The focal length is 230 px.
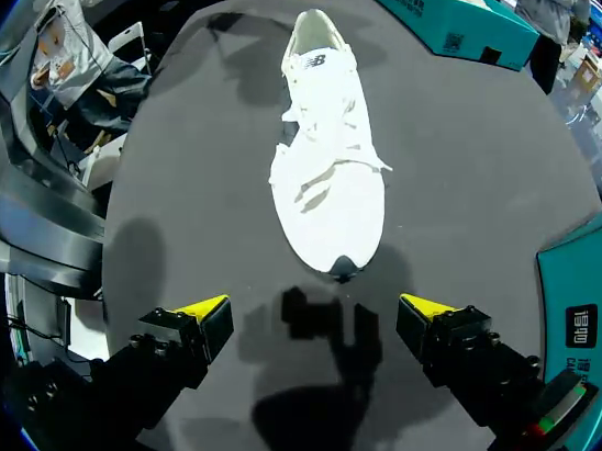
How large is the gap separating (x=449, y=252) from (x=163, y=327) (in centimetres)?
25.1

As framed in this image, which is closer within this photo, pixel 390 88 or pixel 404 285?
pixel 404 285

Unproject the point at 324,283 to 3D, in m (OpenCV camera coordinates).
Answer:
(0.022, 0.056, 0.220)

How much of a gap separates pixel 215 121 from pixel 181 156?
7.2 centimetres

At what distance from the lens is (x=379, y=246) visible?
0.224 meters

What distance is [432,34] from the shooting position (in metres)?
0.281

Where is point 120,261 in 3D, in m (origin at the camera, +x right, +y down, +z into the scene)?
(-0.260, 0.054, 0.257)

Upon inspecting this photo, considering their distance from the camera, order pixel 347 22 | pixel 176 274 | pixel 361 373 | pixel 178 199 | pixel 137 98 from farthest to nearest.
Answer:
1. pixel 137 98
2. pixel 347 22
3. pixel 178 199
4. pixel 176 274
5. pixel 361 373

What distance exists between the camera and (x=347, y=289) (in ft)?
0.707

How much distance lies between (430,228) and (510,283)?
5.22 inches

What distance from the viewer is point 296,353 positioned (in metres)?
0.202

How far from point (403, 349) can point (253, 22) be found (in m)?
0.711

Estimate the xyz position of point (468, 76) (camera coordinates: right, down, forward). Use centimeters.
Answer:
(31.0, -27.8, 28.2)

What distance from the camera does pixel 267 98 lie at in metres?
0.304

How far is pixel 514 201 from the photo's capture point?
0.210m

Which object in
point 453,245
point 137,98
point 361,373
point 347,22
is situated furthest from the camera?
point 137,98

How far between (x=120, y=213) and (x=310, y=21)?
371 millimetres

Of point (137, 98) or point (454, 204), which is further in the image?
point (137, 98)

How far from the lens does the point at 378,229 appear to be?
0.561 ft

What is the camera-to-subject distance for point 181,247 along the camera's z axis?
0.251m

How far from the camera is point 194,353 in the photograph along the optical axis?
0.073 metres

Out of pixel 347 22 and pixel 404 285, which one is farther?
pixel 347 22

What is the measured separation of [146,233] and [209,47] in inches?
17.36
